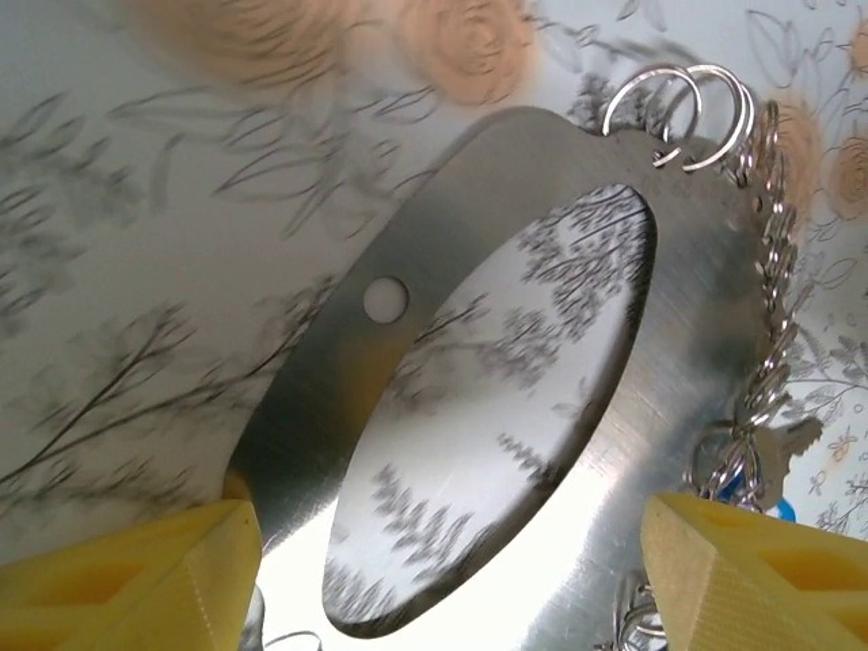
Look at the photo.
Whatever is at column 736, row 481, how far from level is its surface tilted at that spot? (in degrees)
6 degrees
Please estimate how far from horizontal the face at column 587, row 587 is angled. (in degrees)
3 degrees
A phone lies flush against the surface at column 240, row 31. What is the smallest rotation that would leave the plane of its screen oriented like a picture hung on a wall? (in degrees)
90 degrees
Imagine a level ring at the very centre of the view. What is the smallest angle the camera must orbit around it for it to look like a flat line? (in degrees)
62 degrees
